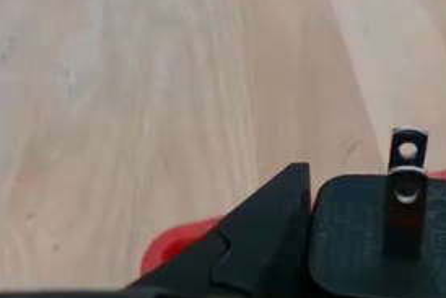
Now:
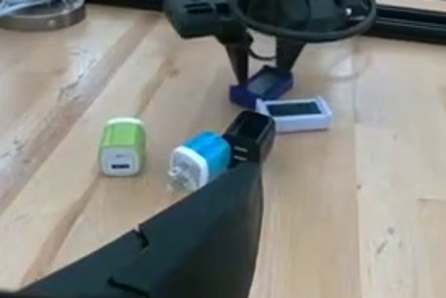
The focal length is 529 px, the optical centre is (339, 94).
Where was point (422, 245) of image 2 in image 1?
out of view
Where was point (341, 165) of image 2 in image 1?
out of view
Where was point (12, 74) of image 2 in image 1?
out of view
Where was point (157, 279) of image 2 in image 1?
on the gripper
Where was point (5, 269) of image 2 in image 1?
out of view
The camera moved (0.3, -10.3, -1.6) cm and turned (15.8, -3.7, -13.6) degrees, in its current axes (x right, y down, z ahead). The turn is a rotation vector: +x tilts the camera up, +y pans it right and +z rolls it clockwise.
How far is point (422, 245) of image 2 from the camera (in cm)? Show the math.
In image 1: out of view, so can't triangulate
Depth ≈ 36.5 cm
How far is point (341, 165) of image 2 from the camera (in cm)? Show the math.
In image 1: out of view, so can't triangulate
Depth ≈ 43.4 cm
